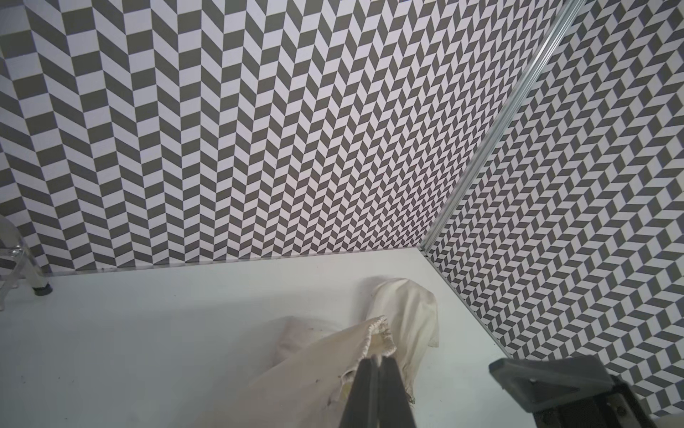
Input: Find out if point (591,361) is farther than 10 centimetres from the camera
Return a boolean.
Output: True
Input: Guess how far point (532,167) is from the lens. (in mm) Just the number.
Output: 654
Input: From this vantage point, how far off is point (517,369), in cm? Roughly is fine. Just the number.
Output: 20
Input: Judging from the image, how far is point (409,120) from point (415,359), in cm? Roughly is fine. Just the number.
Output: 50
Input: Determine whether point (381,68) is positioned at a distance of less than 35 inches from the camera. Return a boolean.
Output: True
